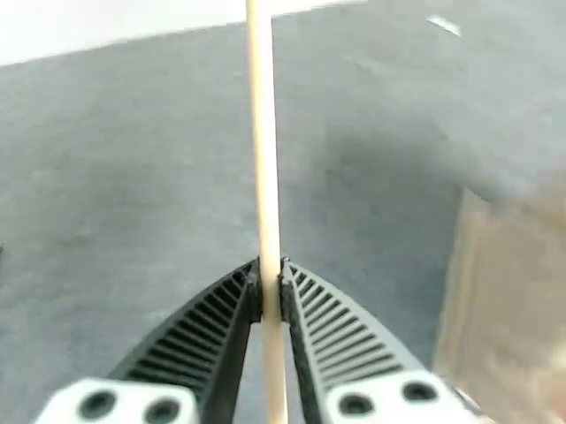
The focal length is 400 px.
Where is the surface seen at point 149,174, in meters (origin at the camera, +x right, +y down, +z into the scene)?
(-0.126, -0.034, 0.376)

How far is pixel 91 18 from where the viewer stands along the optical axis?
1.270 ft

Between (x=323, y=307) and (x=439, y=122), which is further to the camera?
(x=439, y=122)

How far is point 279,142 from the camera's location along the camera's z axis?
357mm

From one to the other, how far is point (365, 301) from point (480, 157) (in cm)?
14.6

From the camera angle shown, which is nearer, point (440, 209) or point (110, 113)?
point (440, 209)

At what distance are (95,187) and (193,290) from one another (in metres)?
0.144

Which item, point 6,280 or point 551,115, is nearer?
point 551,115

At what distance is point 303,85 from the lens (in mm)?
366

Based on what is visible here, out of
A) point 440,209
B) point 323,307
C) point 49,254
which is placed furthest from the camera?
point 49,254

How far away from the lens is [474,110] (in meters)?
0.329

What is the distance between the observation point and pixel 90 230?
373mm

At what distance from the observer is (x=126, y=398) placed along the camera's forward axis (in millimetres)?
73

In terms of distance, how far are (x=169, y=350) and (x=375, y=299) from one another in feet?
0.788

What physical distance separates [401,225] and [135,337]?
240mm

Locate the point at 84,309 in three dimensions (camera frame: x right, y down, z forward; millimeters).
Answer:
(-175, 87, 354)

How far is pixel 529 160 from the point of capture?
311 millimetres

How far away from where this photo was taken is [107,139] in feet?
1.298

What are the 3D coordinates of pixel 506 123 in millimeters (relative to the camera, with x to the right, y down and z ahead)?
(178, -70, 321)

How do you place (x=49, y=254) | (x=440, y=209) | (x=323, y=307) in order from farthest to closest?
(x=49, y=254), (x=440, y=209), (x=323, y=307)

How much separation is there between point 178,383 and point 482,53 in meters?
0.360

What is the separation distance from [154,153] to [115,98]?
0.261 feet

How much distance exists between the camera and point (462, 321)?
0.956 ft
